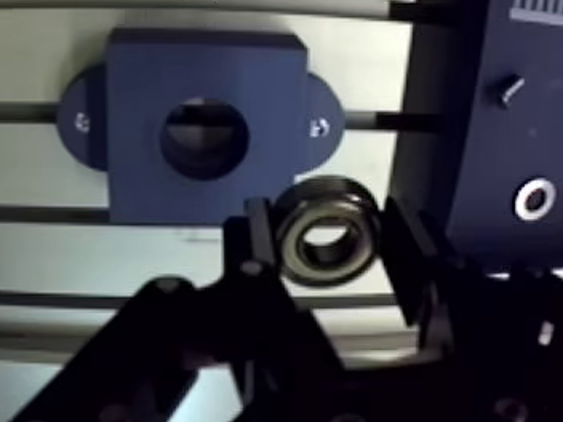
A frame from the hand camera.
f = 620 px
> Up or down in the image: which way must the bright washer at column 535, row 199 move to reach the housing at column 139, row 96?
up
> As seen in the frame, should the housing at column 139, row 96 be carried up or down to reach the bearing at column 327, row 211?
down
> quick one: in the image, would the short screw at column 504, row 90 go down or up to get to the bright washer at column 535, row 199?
down
